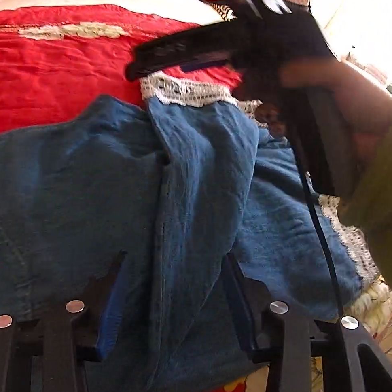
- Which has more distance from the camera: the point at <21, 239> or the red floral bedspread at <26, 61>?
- The red floral bedspread at <26, 61>
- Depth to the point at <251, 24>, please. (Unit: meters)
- 0.117m
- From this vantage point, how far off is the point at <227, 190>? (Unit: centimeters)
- 18.1cm
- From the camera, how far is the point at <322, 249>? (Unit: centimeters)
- 21.0cm
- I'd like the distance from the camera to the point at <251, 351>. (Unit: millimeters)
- 62mm
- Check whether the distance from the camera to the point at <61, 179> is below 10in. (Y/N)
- Y
